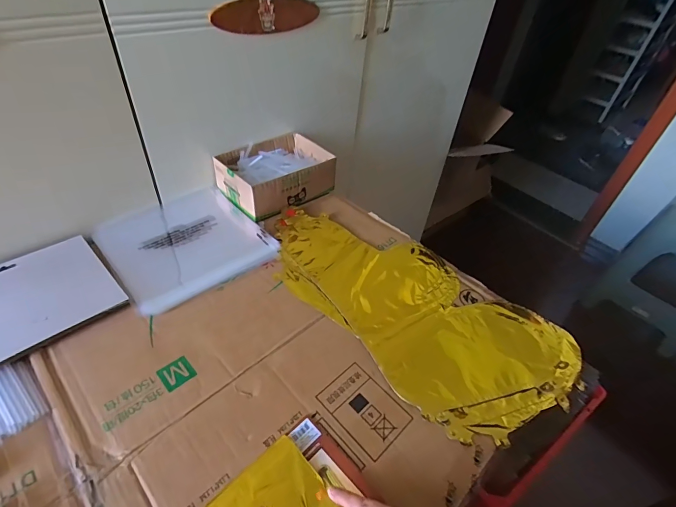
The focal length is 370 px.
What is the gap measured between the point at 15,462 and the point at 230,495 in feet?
0.667

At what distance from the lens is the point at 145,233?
59.2cm

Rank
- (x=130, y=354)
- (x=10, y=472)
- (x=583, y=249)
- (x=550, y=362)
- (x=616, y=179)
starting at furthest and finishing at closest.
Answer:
(x=583, y=249) → (x=616, y=179) → (x=550, y=362) → (x=130, y=354) → (x=10, y=472)

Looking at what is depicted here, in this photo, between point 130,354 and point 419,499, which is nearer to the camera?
point 419,499

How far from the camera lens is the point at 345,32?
67.9cm

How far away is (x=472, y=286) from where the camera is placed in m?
0.567

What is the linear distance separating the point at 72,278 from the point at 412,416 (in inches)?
18.33

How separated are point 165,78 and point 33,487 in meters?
0.579

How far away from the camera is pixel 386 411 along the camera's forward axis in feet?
1.351

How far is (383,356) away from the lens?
0.462 meters

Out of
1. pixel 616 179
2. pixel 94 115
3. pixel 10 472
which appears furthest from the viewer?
pixel 616 179

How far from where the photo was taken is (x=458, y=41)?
1.115 meters

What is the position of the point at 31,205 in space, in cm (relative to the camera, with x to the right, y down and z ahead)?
(-48.0, -7.6, 58.0)

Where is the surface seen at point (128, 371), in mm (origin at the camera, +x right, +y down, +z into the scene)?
(-235, 133, 416)

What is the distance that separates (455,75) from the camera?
116.2 cm

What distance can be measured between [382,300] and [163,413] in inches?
11.75

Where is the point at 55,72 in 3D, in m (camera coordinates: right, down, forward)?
(-0.427, -0.274, 0.560)

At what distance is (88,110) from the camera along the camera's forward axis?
60.5 centimetres

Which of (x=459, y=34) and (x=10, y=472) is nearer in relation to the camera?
(x=10, y=472)

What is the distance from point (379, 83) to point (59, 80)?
111.6cm

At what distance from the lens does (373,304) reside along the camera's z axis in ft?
1.690

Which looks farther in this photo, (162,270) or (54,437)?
(162,270)

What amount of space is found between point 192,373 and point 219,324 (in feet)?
0.230
